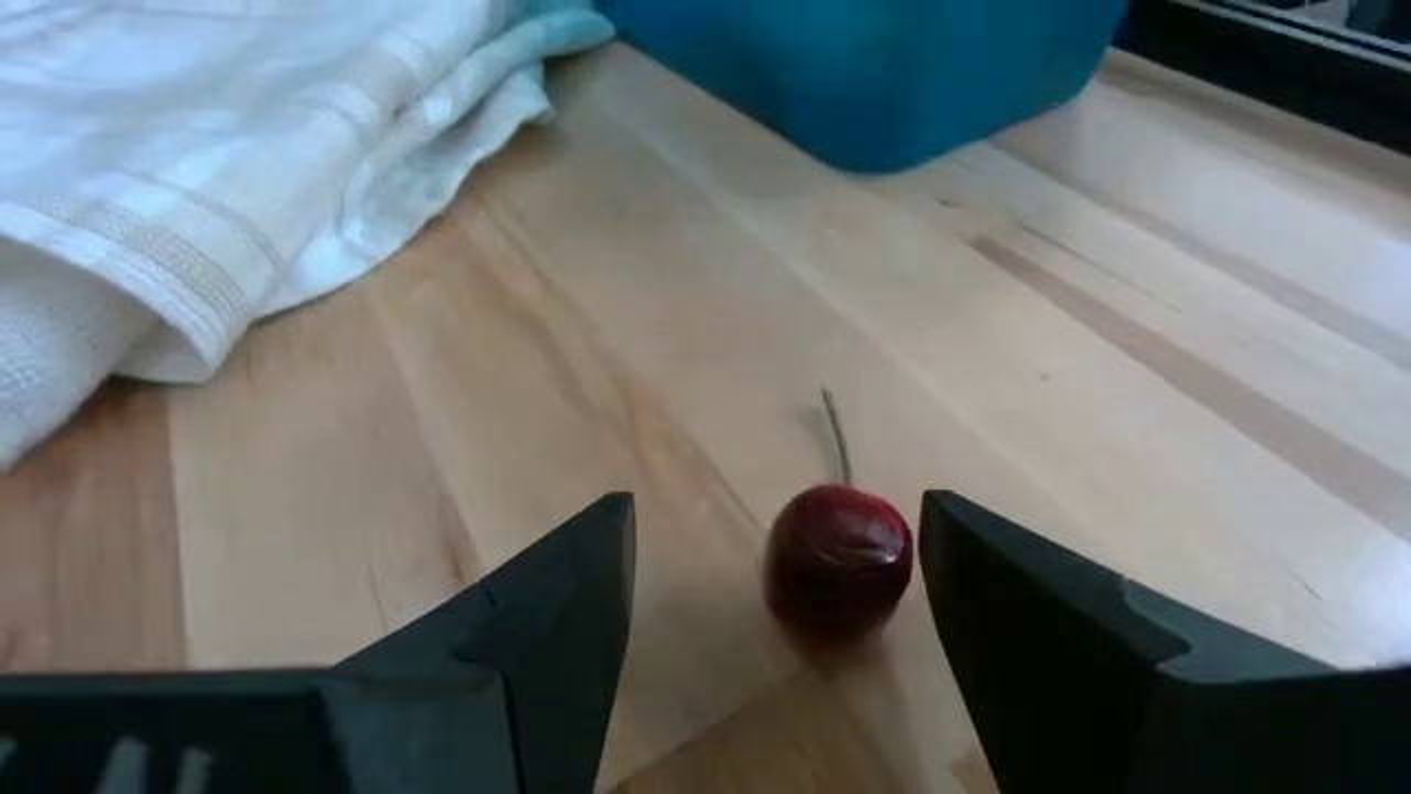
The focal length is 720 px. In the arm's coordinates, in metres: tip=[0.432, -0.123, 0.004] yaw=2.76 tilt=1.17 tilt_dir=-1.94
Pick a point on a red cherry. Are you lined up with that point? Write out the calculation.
Red cherry: pixel (841, 559)
Where the gripper would land if lowered vertically: (788, 517)
Offset right in the picture ≈ 0.007 m
Offset up in the picture ≈ -0.011 m
Picture right, in the arm's axes = (cos(yaw), sin(yaw)) = (cos(2.76), sin(2.76)) = (-0.928, 0.372)
Picture up, in the arm's axes = (-sin(yaw), cos(yaw)) = (-0.372, -0.928)
Move = offset right · picture right + offset up · picture up = 0.007 · (-0.928, 0.372) + (-0.011) · (-0.372, -0.928) = (-0.002, 0.013) m
Target = tip + move = (0.432, -0.123) + (-0.002, 0.013) = (0.430, -0.110) m
Length of the move = √((-0.002)² + 0.013²) = 0.013 m
Lined up (within 0.02 m)? 0.013 < 0.02, so yes
